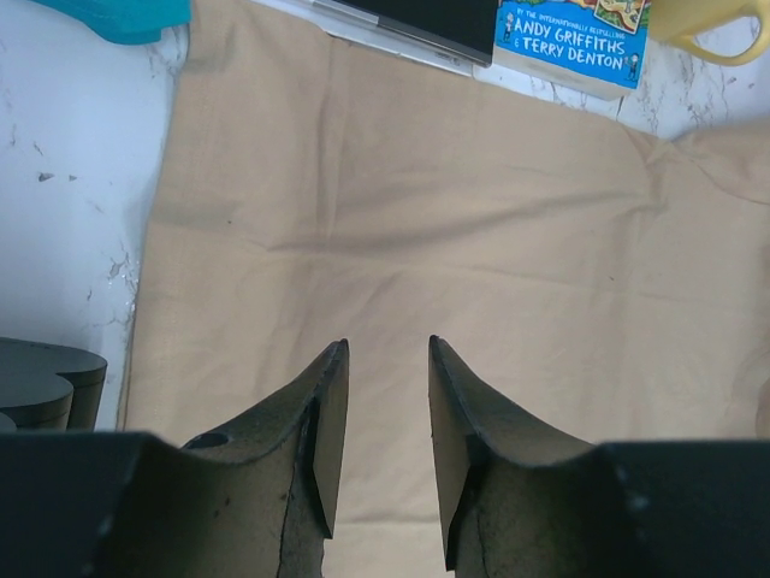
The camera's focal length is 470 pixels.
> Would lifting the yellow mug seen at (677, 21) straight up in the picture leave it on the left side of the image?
no
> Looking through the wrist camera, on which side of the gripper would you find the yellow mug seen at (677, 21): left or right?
right
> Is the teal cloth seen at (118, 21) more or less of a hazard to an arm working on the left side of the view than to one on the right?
more
